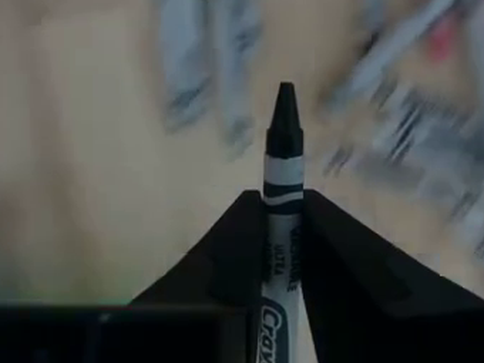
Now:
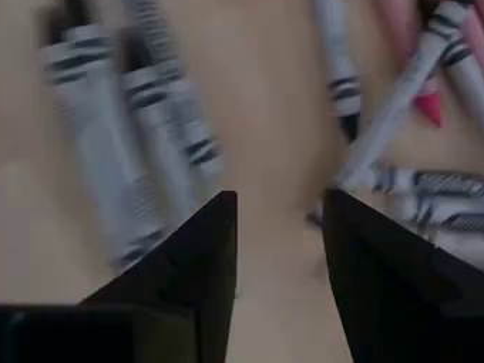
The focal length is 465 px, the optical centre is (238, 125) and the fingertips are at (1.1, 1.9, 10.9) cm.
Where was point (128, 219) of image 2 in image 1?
[185, 72]
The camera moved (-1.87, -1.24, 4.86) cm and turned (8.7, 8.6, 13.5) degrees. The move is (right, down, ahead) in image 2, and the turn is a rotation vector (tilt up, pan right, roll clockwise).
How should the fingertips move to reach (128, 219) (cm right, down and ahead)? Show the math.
In image 1: (185, 72)
Lens distortion: small
Corrected for the turn = (185, 72) rotated by (-8.7, -8.6, -13.5) degrees = (110, 164)
Parallax in y = 164 − 219 = -55 px
Pixels from centre = 164 − 125 = 39 px
Depth = (focal length × move down − pixels from centre × move ahead) / parallax = (465 × (-1.24) − 39 × 4.86) / (-55) = (-576.6 − 189.54) / (-55) = -766.14 / (-55) = 13.9 cm
Right of the camera = (x − centre x) × depth / focal length = (128 − 238) × 13.9 / 465 = -3.3 cm
Down from the camera = (y − centre y) × depth / focal length = (219 − 125) × 13.9 / 465 = 2.8 cm
Offset = (right, down, depth) − fingertips = (-3.3, 2.8, 13.9) − (1.1, 1.9, 10.9) = (-4.4, 0.9, 3.0) cm
Between the fingers? no
